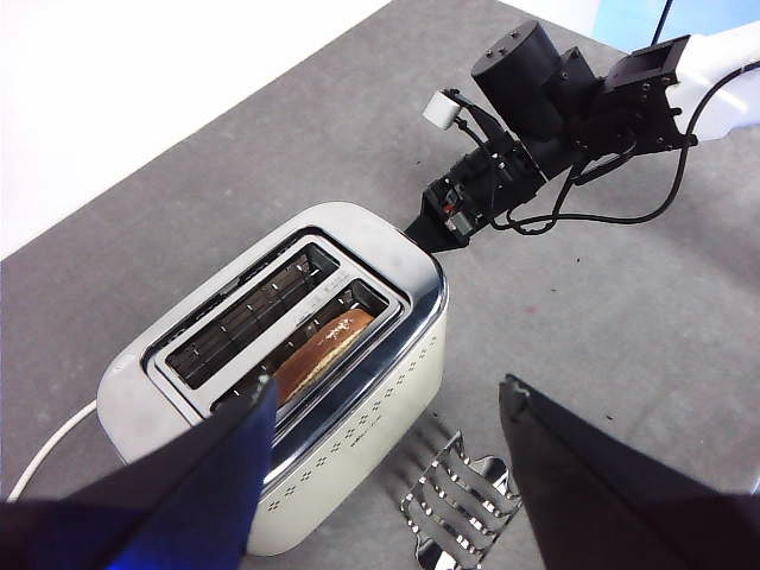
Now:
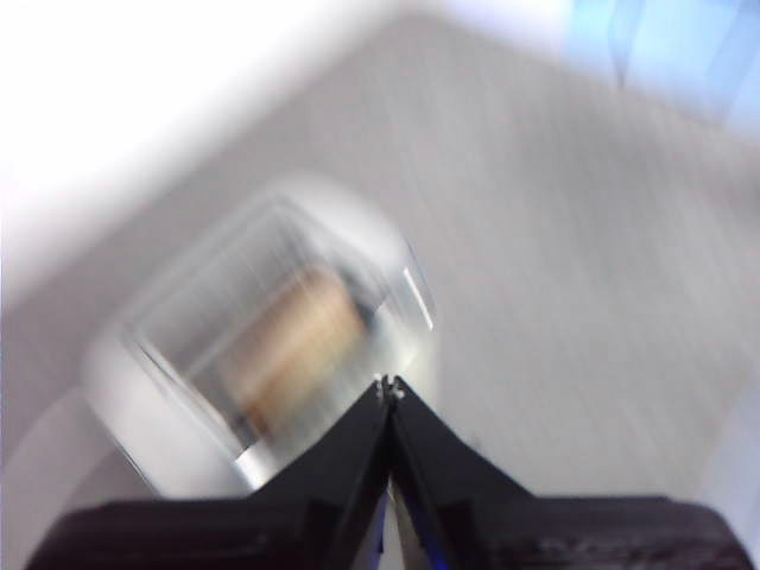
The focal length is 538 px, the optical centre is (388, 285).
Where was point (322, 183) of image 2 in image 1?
[355, 200]
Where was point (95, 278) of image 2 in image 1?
[124, 291]
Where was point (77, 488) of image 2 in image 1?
hidden
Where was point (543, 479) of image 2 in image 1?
hidden
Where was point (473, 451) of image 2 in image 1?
on the gripper
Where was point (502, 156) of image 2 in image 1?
hidden
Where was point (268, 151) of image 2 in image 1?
[302, 166]
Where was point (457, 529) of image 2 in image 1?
on the gripper
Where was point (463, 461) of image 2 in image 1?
on the gripper
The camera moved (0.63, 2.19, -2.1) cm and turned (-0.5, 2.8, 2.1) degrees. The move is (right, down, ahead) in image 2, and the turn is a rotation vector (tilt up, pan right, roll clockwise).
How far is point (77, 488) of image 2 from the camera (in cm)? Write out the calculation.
Match in image 1: hidden, so can't triangulate
Depth ≈ 52.8 cm
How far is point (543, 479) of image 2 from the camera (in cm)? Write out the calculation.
Match in image 1: hidden, so can't triangulate
Depth ≈ 50.7 cm
